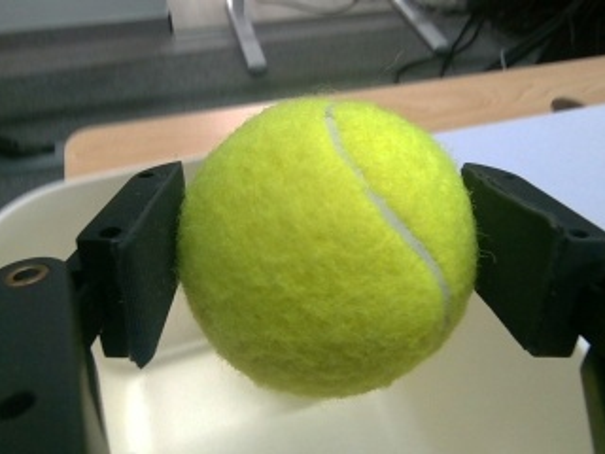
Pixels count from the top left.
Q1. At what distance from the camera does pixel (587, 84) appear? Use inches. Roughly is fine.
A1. It's 21 in away.

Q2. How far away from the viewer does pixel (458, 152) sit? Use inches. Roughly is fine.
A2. The camera is 16 in from pixel (458, 152).

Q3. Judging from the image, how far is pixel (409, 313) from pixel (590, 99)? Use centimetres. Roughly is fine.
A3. About 57 cm, straight-line.

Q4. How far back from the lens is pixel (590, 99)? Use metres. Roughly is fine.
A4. About 0.51 m from the camera.

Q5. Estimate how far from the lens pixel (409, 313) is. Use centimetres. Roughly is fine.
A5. Maybe 8 cm.

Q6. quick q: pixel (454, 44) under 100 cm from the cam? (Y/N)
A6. N

